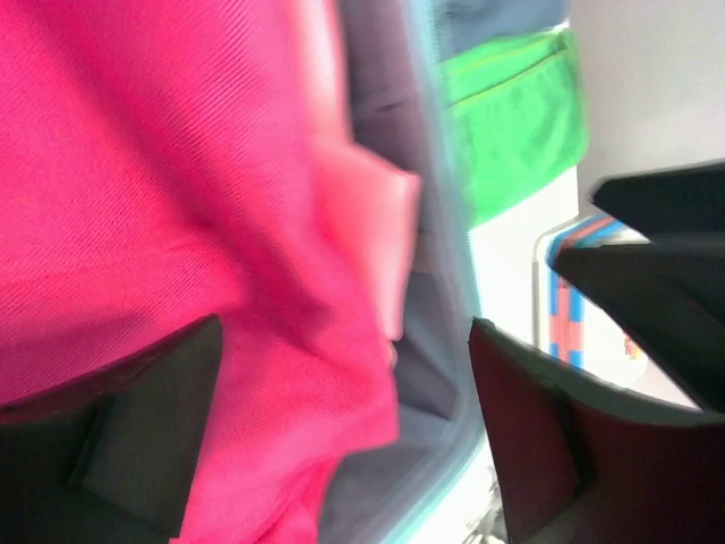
Does the spot at [651, 321] lie farther from the camera than the spot at [640, 207]?
[A] No
[B] Yes
A
Which one's further back, the green cloth at [515, 126] or the spot at [586, 172]?
[A] the green cloth at [515, 126]
[B] the spot at [586, 172]
B
What depth would a depth sensor at the camera report for the spot at [402, 477]?
[A] 119 millimetres
[B] 58 millimetres
[C] 509 millimetres
[D] 246 millimetres
D
What's the camera depth reading for the spot at [204, 457]?
[A] 169 millimetres
[B] 87 millimetres
A
Which is the more faraway one, the spot at [622, 162] or the spot at [488, 222]?
[A] the spot at [488, 222]
[B] the spot at [622, 162]
B
What distance is there between the green cloth at [515, 126] and the spot at [586, 172]?
[A] 125 millimetres
[B] 196 millimetres
B
Straight-line distance, the spot at [651, 321] to the spot at [204, 457]?
[A] 44 millimetres
[B] 173 millimetres
[C] 341 millimetres
[D] 88 millimetres
B
